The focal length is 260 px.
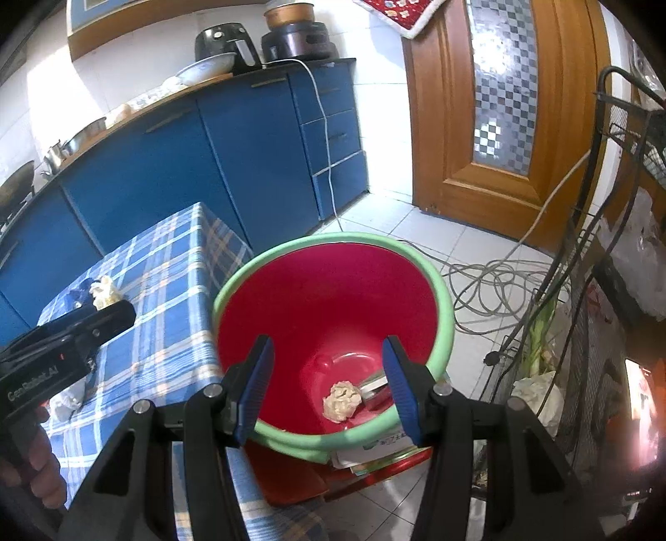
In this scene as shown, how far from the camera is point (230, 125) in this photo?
693mm

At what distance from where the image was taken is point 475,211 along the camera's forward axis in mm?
1001

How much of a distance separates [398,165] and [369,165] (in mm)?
175

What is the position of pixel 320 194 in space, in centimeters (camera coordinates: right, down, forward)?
(-4.2, -37.5, 115.1)

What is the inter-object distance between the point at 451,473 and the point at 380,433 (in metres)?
0.132

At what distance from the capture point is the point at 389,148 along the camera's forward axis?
1.156 metres

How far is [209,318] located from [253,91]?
2.700ft

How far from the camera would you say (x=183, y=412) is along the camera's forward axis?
0.221 ft

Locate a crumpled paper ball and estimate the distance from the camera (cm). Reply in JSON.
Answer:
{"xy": [341, 402], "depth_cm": 35.0}

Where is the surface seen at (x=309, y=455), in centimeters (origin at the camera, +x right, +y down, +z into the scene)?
(-1.7, 14.3, 16.7)

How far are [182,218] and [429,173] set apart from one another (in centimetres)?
101.9

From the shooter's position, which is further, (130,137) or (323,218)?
(323,218)

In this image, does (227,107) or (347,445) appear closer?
(347,445)

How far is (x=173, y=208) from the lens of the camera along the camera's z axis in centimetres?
66.9

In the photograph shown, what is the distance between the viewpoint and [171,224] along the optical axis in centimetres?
40.3

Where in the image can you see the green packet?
[375,385]

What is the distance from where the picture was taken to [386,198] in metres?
1.358

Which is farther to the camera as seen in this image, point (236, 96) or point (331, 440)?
point (236, 96)

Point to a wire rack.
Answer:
[580, 258]

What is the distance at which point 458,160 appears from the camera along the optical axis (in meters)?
0.904
